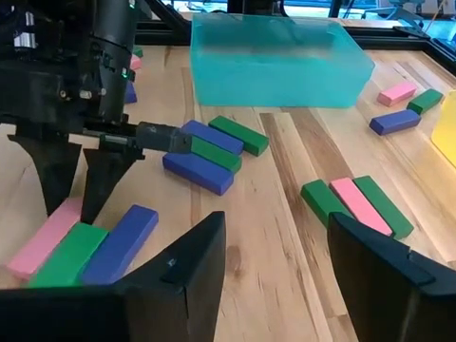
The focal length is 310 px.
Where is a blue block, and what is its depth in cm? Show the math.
Pixel: (115, 253)
Edge pixels: (106, 238), (134, 257)
Apparent span = √((134 − 106)² + (257 − 238)²) = 34 px
True span ≈ 2.7 cm
Depth = focal length × true span / apparent span = 310 × 2.7 / 34 = 24.6 cm
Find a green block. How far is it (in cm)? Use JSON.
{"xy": [255, 141], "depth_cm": 36.3}
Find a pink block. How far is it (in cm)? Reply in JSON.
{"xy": [33, 255], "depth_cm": 23.6}
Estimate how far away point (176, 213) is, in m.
0.294
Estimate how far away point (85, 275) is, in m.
0.228
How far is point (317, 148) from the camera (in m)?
0.386
